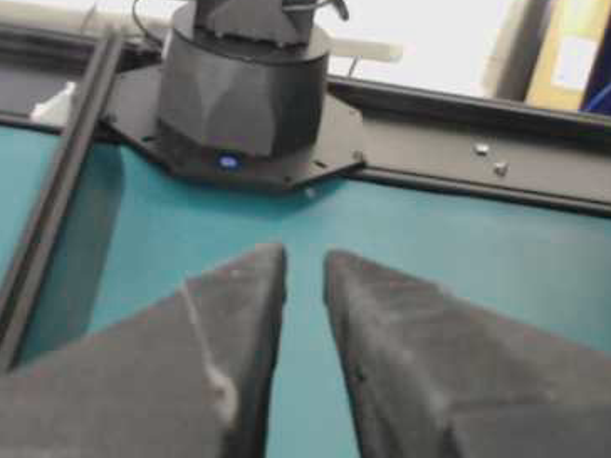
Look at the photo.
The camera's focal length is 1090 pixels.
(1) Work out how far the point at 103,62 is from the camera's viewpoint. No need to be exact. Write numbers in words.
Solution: Eight hundred seventy-nine millimetres
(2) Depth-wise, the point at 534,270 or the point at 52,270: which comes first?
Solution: The point at 52,270
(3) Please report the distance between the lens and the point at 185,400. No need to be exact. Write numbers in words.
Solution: Eighty-four millimetres
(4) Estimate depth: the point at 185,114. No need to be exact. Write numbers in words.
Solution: Eight hundred nine millimetres
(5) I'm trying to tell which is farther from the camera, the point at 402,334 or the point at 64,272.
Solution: The point at 64,272
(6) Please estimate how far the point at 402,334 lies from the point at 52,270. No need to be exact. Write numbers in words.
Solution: Five hundred ninety-four millimetres
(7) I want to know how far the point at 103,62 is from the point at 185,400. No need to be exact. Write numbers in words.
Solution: Eight hundred twenty-three millimetres
